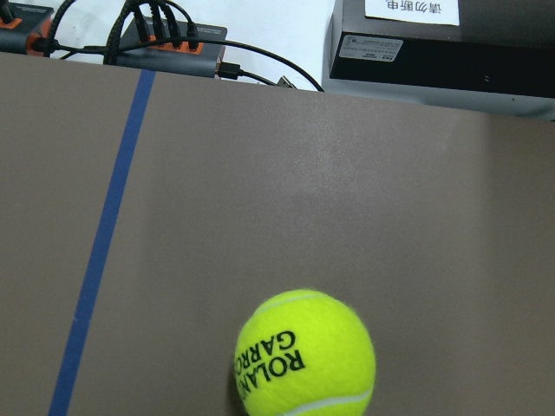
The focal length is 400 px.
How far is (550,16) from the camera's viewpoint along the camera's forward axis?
1.118 feet

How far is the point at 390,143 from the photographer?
0.260m

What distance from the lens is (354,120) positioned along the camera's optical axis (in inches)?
10.39

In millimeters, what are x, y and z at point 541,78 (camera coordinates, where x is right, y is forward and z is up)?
(243, 367, 118)

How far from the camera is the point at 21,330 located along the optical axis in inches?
8.98

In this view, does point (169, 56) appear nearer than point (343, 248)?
No

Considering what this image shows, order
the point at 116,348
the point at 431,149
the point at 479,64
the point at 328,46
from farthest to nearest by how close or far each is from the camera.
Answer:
the point at 328,46 > the point at 479,64 > the point at 431,149 > the point at 116,348

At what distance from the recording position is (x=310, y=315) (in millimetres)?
180

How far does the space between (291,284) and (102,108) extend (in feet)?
0.550

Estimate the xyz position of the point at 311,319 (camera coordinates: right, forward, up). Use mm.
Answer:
(16, 178, -50)

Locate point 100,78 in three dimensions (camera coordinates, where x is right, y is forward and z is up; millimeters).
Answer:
(-118, 268, 86)

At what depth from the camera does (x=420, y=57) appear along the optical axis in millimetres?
355

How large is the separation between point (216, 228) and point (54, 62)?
160 mm

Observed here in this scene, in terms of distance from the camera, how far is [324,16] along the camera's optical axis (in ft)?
1.365

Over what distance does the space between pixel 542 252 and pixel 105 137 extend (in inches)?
11.12

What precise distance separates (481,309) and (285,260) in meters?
0.118

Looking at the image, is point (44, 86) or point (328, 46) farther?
point (328, 46)

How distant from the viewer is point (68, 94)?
266 mm

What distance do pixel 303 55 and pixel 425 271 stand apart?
0.259m

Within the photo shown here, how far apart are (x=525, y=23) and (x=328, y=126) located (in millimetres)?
219

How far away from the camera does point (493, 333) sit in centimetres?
23.2

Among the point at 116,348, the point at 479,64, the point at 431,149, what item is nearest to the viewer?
the point at 116,348

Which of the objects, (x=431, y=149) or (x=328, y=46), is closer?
(x=431, y=149)
